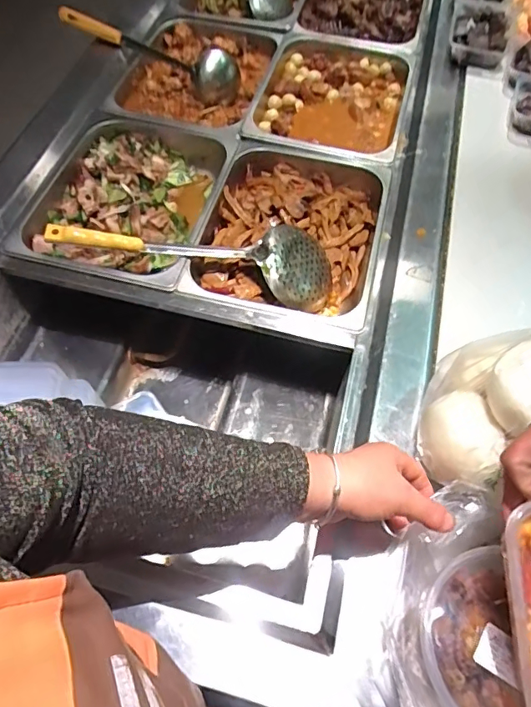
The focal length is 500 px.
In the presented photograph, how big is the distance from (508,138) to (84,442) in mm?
806

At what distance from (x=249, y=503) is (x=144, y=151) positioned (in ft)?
2.136

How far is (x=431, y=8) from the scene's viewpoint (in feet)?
3.417

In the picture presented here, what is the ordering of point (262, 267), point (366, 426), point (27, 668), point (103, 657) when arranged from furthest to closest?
point (262, 267), point (366, 426), point (103, 657), point (27, 668)

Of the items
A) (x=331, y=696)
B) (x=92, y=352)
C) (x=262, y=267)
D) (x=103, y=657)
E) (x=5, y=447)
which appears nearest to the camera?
(x=103, y=657)

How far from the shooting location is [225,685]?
1.436 ft

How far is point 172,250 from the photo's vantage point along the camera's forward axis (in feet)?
2.200

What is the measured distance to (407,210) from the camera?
2.411ft

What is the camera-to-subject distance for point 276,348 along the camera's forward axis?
0.811 meters

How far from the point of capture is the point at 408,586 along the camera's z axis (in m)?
0.456

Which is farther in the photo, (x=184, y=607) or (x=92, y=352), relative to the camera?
(x=92, y=352)

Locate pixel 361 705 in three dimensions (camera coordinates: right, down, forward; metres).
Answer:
(0.083, 0.306, 0.431)

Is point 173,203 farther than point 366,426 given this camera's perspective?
Yes

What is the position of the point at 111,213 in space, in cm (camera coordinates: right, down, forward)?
(-23.8, -21.6, 76.6)

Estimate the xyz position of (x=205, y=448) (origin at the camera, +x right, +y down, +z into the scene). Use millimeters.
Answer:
(-45, 72, 375)

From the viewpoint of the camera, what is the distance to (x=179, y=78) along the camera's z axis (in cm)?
94.0

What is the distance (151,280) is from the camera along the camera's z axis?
2.179 ft

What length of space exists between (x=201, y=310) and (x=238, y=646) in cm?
38.6

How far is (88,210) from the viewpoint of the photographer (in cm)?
75.6

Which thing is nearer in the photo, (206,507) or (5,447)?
(5,447)

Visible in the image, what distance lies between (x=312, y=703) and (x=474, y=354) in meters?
0.356

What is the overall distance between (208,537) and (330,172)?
0.627m

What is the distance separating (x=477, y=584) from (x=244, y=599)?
217 millimetres
